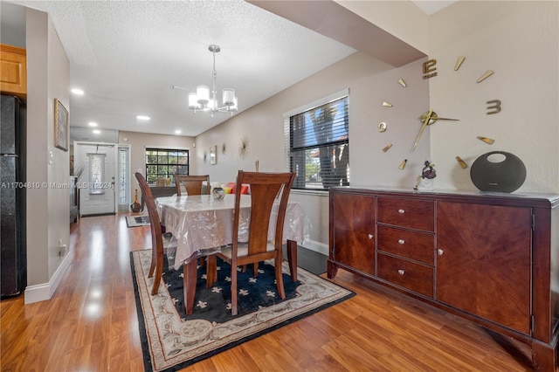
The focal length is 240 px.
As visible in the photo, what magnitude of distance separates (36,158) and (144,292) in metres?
1.43

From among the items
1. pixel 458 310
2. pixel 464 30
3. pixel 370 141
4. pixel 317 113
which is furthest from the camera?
pixel 317 113

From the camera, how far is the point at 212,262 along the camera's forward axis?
7.06 ft

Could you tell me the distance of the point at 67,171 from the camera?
9.27 ft

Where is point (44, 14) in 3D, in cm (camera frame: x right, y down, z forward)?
(-202, -147, 208)

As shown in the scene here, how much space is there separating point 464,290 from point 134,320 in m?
2.22

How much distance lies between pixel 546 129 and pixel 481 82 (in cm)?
56

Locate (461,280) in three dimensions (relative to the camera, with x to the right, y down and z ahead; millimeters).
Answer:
(1168, 608, 1554)

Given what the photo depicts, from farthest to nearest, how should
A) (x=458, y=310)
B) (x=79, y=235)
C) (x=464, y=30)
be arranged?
1. (x=79, y=235)
2. (x=464, y=30)
3. (x=458, y=310)

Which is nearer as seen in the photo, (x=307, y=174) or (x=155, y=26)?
(x=155, y=26)

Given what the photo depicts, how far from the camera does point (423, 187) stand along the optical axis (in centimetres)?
202

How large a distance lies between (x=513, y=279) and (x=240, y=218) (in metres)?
1.75

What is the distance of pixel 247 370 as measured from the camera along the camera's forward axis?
4.18ft

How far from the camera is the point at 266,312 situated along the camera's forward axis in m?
1.81

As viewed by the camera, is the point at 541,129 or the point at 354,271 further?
the point at 354,271

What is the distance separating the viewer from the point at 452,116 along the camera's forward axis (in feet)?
6.75

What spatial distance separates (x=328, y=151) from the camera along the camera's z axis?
10.8ft

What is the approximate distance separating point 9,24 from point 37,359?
115 inches

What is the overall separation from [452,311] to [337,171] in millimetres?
1915

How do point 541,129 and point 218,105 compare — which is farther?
point 218,105

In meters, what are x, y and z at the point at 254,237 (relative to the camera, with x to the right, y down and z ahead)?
(-0.19, 0.39, 1.87)

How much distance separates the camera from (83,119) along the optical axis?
19.3 ft

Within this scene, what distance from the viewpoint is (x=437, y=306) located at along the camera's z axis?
1667 mm
